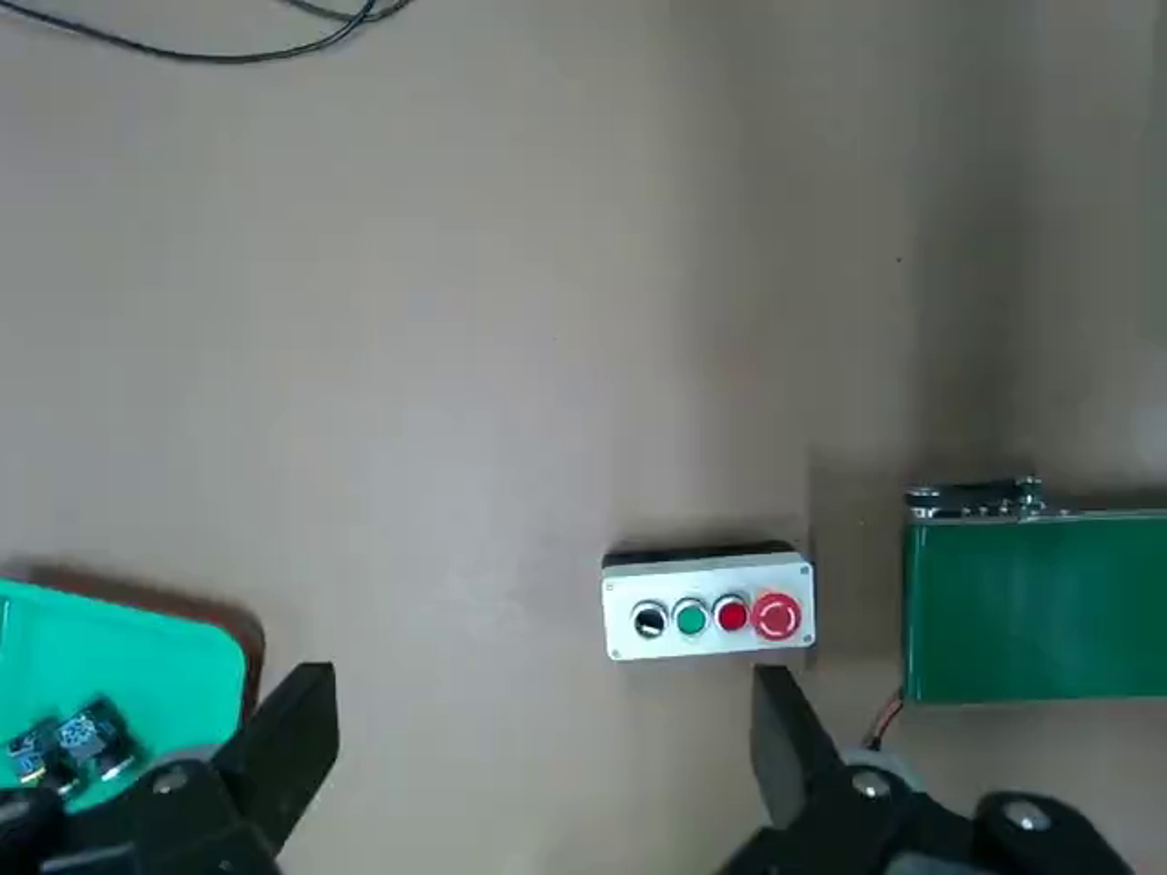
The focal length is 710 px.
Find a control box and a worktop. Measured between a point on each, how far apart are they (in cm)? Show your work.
Control box: pixel (710, 604), depth: about 57.1 cm
Worktop: pixel (549, 274), depth: about 60.7 cm
Offset across the image: about 30.5 cm
Depth offset = 60.7 - 57.1 = 3.6 cm
Straight-line distance = sqrt(offset across the image^2 + depth offset^2) = sqrt(30.5^2 + 3.6^2) = 30.7 cm
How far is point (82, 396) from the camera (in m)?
0.634
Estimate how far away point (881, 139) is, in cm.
58.4
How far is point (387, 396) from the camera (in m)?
0.625
